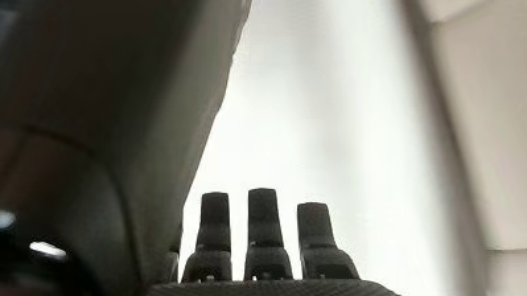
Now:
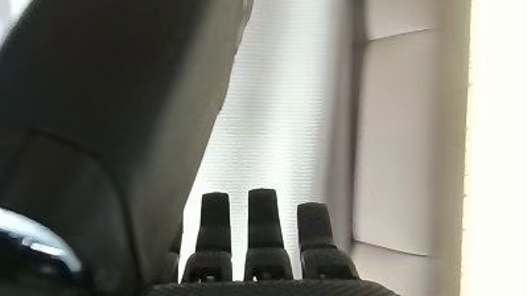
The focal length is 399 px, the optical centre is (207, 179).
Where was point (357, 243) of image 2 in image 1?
[489, 255]
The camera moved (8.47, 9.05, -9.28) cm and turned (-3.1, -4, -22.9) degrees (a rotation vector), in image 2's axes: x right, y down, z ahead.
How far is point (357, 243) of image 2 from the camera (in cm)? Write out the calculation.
In image 1: (489, 255)
Lens distortion: small
With the camera's turn undone = (489, 255) rotated by (3.1, 4, 22.9) degrees = (477, 349)
Shift in x = 477 - 357 = 120 px
Pixels from centre = 477 - 207 = 270 px
Depth = (focal length * move right - pixels from centre * move ahead) / shift = (399 * 8.47 - 270 * (-9.28)) / 120 = (3379.53 - (-2505.6)) / 120 = 5885.13 / 120 = 49.0 cm
